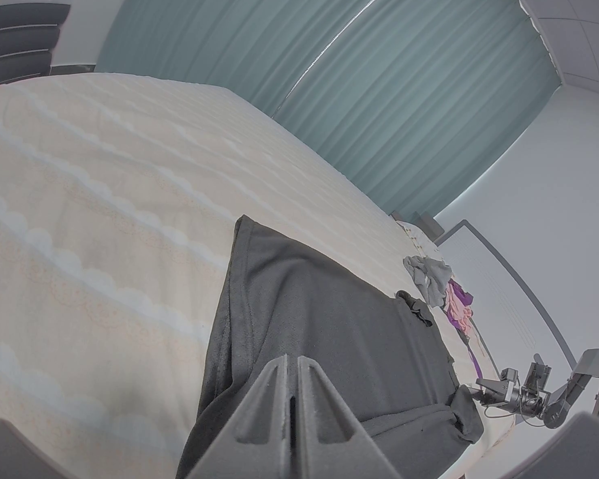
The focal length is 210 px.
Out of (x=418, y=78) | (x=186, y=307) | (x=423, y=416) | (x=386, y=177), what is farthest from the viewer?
(x=386, y=177)

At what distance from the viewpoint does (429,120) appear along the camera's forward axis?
1.379m

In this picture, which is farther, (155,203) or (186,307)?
(155,203)

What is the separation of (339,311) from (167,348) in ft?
0.679

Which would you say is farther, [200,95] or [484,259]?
[484,259]

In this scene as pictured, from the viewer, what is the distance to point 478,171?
158.7 cm

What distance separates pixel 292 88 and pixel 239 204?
142.5cm

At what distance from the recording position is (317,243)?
0.368 meters

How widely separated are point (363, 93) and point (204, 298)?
1.674 m

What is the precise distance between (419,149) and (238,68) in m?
1.495

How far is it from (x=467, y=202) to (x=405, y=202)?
2.016 ft

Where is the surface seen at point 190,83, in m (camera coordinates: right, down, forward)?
(-0.423, -0.627, 0.671)

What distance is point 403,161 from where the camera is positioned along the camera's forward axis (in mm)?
1599

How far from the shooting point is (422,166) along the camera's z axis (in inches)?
63.56

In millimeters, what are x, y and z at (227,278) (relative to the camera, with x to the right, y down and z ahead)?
(-67, 36, 188)

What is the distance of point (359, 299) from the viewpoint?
31.9cm

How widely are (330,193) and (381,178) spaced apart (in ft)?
3.969

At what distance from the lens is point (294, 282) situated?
0.798 feet

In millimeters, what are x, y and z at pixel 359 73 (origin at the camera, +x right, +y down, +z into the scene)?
(420, -1161, 1227)

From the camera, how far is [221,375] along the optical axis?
0.121m

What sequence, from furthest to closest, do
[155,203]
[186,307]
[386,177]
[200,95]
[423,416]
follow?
[386,177]
[200,95]
[423,416]
[155,203]
[186,307]

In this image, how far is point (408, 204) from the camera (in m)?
1.847

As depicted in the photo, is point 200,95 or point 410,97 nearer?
point 200,95
